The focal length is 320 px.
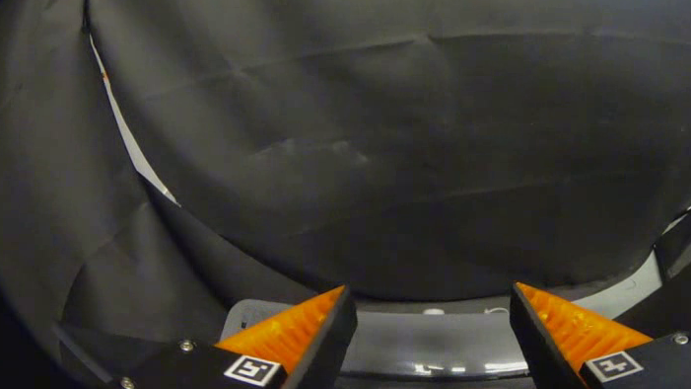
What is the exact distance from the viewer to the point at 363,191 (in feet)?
1.91

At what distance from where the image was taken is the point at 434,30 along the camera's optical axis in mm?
444

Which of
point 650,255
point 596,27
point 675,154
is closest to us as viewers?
point 596,27

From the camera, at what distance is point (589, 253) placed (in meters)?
0.59

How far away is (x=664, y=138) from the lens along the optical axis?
0.43 m

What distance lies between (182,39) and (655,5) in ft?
2.79

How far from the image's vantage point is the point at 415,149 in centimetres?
53.8

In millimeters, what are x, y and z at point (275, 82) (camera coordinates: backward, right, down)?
(-492, -124, -201)

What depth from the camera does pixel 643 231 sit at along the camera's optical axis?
1.757ft

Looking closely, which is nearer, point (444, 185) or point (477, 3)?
point (477, 3)

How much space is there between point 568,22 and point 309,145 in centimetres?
52.8

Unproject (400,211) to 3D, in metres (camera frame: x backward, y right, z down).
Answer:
(-0.593, 0.101, 0.037)

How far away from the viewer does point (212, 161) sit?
0.54 m

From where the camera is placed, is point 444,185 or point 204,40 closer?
point 204,40

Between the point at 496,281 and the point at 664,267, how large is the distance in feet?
1.57

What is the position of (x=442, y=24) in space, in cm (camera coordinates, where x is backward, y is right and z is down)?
(-43.6, 14.1, -31.5)

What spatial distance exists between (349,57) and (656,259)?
98.4cm

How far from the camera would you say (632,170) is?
0.48 metres

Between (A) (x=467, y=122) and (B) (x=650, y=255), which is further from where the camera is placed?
(B) (x=650, y=255)

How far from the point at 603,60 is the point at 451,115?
326 millimetres

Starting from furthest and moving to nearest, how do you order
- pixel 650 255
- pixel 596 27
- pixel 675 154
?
pixel 650 255 → pixel 675 154 → pixel 596 27

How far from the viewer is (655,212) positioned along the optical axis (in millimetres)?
506

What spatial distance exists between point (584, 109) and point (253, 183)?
63.1cm
